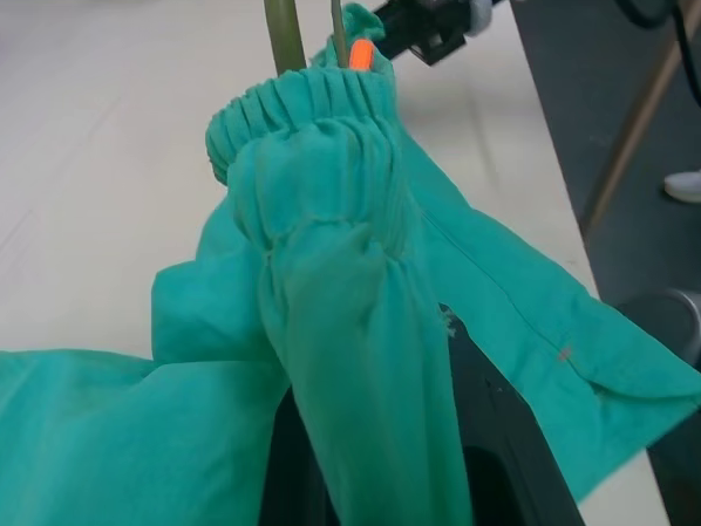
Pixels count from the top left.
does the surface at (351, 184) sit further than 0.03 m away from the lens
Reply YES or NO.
YES.
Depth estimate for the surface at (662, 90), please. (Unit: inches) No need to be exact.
26 in.
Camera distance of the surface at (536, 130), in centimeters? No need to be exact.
36 cm.
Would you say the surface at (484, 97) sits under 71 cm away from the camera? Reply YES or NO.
YES.
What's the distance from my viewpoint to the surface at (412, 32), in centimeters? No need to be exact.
28 cm.
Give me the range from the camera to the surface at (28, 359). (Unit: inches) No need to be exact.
7 in.
